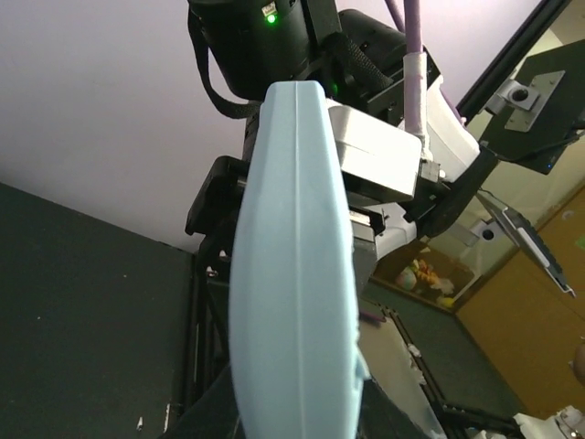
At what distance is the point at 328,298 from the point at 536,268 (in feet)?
12.922

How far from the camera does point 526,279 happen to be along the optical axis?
3.310 meters

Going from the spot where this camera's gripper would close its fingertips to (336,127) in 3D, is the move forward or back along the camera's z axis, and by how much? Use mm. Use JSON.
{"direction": "forward", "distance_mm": 38}

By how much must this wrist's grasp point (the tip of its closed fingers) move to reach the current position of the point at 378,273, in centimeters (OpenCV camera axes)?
(84.3, 47.8, 346.2)

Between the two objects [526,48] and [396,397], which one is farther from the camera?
[526,48]

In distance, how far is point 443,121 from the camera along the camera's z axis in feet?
1.063

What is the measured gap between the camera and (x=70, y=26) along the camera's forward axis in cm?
52.4

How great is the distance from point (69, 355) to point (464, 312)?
3.933 m

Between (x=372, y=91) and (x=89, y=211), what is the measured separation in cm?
63.4

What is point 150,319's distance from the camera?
514 mm

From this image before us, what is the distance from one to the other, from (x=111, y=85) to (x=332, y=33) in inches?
19.46

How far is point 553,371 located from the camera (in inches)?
113.40

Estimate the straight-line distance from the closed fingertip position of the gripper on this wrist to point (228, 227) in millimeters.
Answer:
99

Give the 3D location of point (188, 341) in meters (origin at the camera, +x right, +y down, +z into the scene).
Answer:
(-0.153, 0.174, 0.524)

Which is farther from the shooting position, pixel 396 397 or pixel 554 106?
pixel 554 106

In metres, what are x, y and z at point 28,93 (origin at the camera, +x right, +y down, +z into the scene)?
(-0.416, -0.202, 0.558)

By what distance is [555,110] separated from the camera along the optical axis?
59.7 cm

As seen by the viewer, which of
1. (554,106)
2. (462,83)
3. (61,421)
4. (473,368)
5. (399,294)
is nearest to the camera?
(61,421)

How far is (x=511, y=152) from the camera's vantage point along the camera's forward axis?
666 millimetres

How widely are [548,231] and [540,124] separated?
3.353m

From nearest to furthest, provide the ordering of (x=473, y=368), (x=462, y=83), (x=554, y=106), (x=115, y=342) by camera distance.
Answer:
1. (x=115, y=342)
2. (x=554, y=106)
3. (x=462, y=83)
4. (x=473, y=368)

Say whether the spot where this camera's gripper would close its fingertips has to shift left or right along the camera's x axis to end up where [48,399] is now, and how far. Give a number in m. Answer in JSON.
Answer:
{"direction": "left", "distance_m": 0.249}

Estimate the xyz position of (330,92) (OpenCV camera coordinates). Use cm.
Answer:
(2.4, -8.5, 23.5)

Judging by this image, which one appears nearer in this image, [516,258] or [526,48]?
[526,48]

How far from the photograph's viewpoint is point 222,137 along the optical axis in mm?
653

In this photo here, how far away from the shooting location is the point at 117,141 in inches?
24.45

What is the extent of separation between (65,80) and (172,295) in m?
0.378
